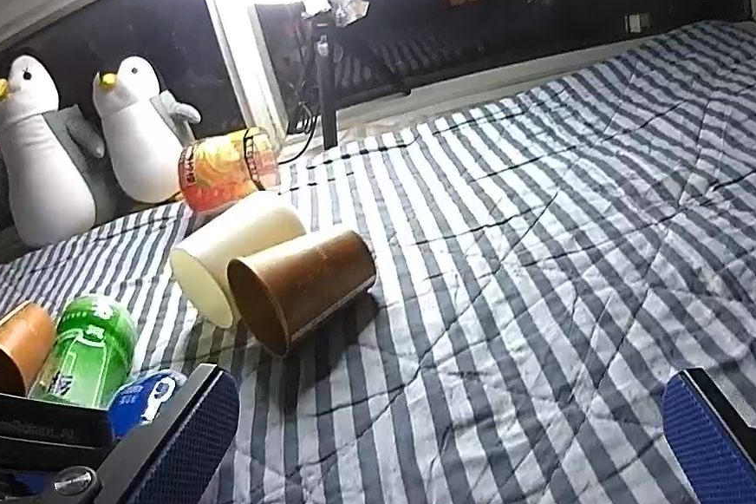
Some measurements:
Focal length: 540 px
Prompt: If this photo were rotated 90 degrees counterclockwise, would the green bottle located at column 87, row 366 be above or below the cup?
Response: below

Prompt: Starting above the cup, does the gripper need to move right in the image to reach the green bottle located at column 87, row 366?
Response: no

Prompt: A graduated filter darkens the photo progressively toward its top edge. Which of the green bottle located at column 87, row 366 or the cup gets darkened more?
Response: the cup

